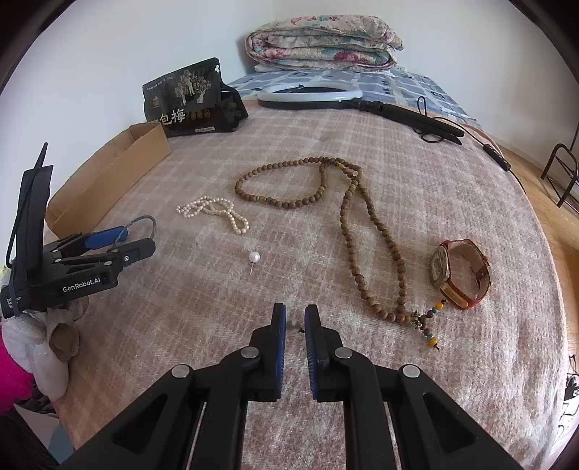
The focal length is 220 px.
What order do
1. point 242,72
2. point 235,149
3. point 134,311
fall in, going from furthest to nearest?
point 242,72
point 235,149
point 134,311

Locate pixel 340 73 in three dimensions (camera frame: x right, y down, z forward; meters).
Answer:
(0.211, -0.758, 0.705)

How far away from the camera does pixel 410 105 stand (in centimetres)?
43.2

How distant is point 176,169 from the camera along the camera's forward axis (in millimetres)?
291

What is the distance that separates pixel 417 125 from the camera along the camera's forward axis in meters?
0.306

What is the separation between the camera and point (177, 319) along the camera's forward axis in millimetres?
155

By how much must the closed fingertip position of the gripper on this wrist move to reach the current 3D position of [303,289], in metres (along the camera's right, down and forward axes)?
(0.008, -0.009, 0.031)

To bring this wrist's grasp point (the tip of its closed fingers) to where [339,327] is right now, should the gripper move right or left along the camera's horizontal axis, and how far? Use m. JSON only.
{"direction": "right", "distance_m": 0.032}

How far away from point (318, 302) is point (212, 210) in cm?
14.3

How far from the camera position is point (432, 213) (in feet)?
0.619

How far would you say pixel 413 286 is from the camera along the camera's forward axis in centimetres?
15.1

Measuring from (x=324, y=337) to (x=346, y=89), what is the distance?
58.9cm

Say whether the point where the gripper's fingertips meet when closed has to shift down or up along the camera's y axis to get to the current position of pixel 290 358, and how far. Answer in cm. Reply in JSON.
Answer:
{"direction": "down", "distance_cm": 3.3}

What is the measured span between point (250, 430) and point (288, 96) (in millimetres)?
494

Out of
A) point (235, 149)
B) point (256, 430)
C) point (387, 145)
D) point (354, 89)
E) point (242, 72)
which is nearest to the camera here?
point (256, 430)

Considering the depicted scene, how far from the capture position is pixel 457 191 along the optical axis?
0.205 meters

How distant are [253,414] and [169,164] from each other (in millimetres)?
358

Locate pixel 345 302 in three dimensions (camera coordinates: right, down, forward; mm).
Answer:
(38, 36, 151)

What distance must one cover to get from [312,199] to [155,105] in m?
0.428

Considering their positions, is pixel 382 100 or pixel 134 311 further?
pixel 382 100

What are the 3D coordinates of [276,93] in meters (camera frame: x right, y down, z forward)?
(-0.030, -0.326, 0.376)

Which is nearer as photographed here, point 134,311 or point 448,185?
point 134,311

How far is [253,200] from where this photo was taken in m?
0.219

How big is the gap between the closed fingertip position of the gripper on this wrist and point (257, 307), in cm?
3.7

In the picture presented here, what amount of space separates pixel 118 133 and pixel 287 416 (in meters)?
0.752

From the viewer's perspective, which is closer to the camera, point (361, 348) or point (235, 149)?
point (361, 348)

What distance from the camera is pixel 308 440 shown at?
0.327 feet
